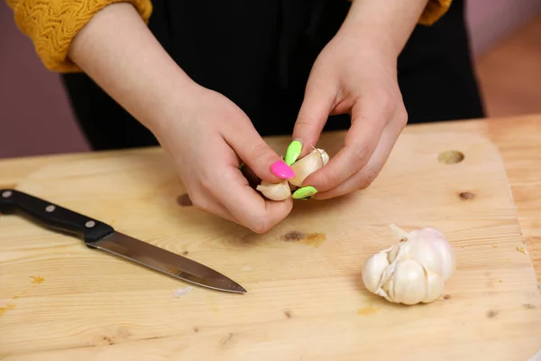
Query: Am I right that the garlic clove @ (408, 282) is wider than 3 centimetres?
Result: No
Query: Give me the depth of the garlic clove @ (408, 282). Say it as you would aloud.
Result: Fifty-five centimetres
